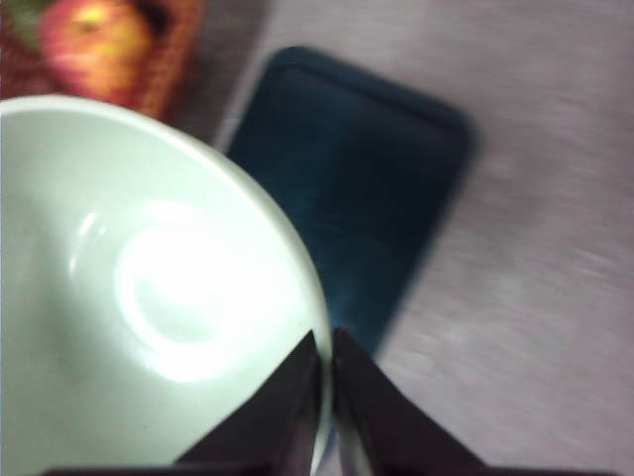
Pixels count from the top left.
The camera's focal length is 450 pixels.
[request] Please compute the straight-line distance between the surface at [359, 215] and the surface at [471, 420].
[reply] I'd say 14.8 cm.
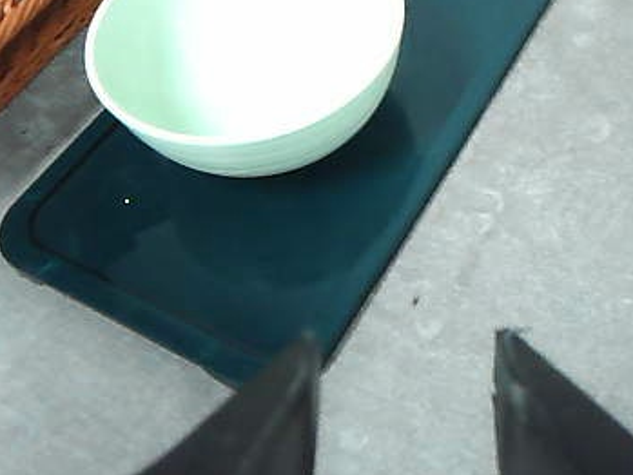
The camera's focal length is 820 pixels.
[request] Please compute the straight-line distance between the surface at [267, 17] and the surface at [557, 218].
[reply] I'd say 16.9 cm.
